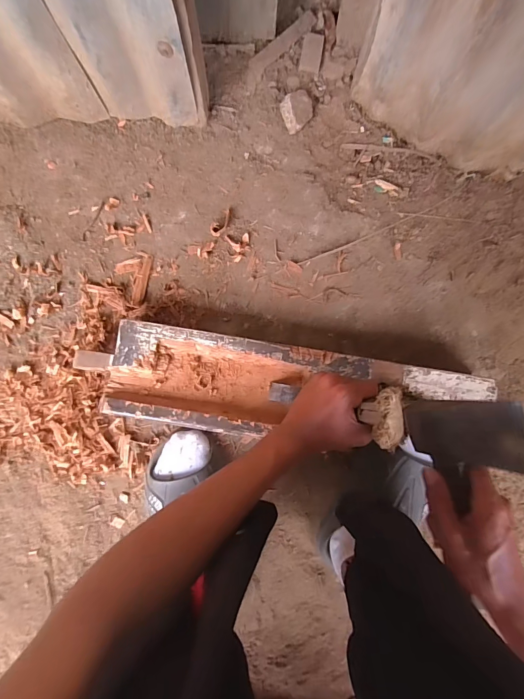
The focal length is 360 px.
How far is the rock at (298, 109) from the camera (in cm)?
57.0
